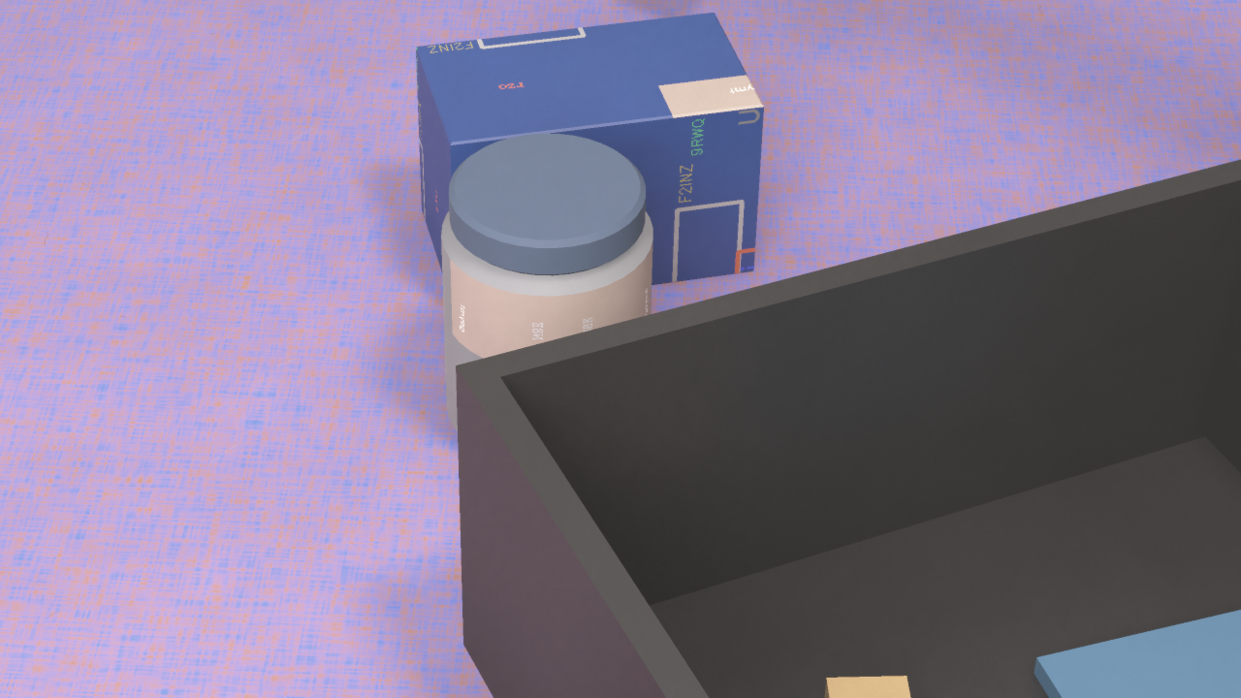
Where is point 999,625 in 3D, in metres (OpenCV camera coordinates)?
(0.128, 0.094, 0.878)

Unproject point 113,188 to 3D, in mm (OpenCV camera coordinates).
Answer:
(-210, -66, 1075)

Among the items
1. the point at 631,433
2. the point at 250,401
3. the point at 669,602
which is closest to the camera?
the point at 631,433

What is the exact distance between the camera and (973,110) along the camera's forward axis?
1.13 m

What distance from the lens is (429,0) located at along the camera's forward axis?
1197 millimetres

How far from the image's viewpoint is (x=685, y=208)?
100.9 cm

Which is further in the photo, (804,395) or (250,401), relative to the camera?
(250,401)

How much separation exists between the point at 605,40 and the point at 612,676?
36.4 centimetres

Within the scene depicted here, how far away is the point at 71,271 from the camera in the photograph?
1.03m

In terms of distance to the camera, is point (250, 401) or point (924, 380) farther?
point (250, 401)

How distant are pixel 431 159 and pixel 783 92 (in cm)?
19.6

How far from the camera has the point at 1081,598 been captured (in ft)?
2.92

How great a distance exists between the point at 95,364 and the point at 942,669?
0.34 meters

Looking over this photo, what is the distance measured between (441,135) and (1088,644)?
30.8 cm

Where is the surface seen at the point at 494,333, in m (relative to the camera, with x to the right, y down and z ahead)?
(-0.044, -0.006, 0.901)

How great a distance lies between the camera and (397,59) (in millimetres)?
1157

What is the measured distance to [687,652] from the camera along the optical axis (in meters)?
0.86

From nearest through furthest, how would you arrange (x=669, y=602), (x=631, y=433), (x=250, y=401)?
(x=631, y=433) < (x=669, y=602) < (x=250, y=401)

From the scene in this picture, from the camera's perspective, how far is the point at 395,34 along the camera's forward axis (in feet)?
3.85

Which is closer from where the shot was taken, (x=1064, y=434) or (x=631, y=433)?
(x=631, y=433)

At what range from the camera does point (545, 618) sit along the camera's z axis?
774 millimetres

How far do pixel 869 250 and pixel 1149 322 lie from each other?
17.0cm

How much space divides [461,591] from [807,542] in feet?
0.40
